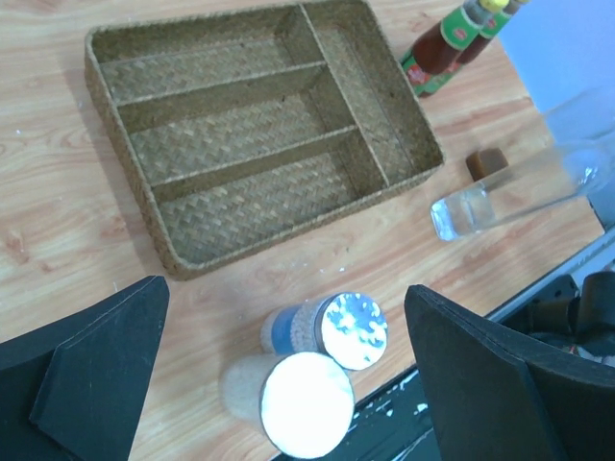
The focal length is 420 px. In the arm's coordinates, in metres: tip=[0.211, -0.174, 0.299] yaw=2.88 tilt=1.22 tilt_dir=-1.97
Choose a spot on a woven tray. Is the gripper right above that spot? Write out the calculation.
Woven tray: at (268, 129)
Going straight down, the gripper lands at: (186, 338)
Error right in the image: about 0.073 m
Error up in the image: about 0.248 m
Image right, in the arm's axes = (cos(yaw), sin(yaw)) = (cos(2.88), sin(2.88)) = (-0.966, 0.259)
Image up, in the arm's axes = (-sin(yaw), cos(yaw)) = (-0.259, -0.966)
Move = error right * image right + error up * image up = 0.073 * (-0.966, 0.259) + 0.248 * (-0.259, -0.966) = (-0.135, -0.221) m
Target = tip + move = (0.211, -0.174) + (-0.135, -0.221) = (0.076, -0.395) m
Length of the move = sqrt((-0.135)^2 + (-0.221)^2) = 0.259 m
Lined up (within 0.02 m)? 0.259 >= 0.02, so no
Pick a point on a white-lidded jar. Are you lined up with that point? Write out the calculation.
White-lidded jar: at (288, 393)
Going straight down, the gripper lands at: (186, 338)
Error right in the image: about 0.053 m
Error up in the image: about -0.043 m
Image right, in the arm's axes = (cos(yaw), sin(yaw)) = (cos(2.88), sin(2.88)) = (-0.966, 0.259)
Image up, in the arm's axes = (-sin(yaw), cos(yaw)) = (-0.259, -0.966)
Move = error right * image right + error up * image up = 0.053 * (-0.966, 0.259) + (-0.043) * (-0.259, -0.966) = (-0.040, 0.055) m
Target = tip + move = (0.211, -0.174) + (-0.040, 0.055) = (0.171, -0.119) m
Length of the move = sqrt((-0.040)^2 + 0.055^2) = 0.068 m
Lined up (within 0.02 m)? 0.068 >= 0.02, so no
